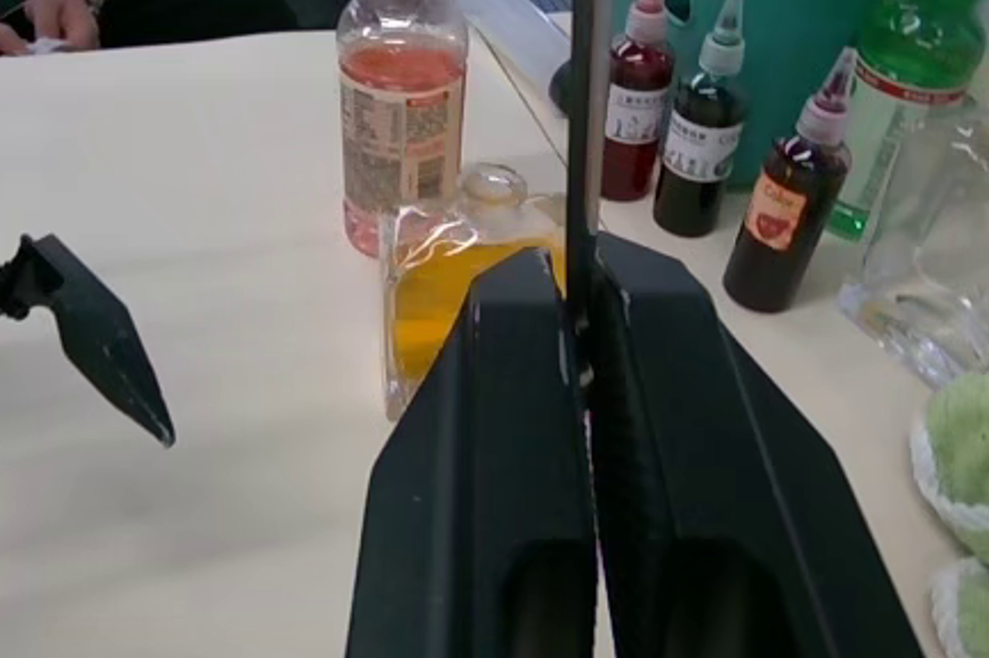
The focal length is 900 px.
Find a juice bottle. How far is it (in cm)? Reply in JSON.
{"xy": [400, 28], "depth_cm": 41.8}
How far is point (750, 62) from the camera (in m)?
0.48
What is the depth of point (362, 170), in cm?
45.7
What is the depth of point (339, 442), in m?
0.39
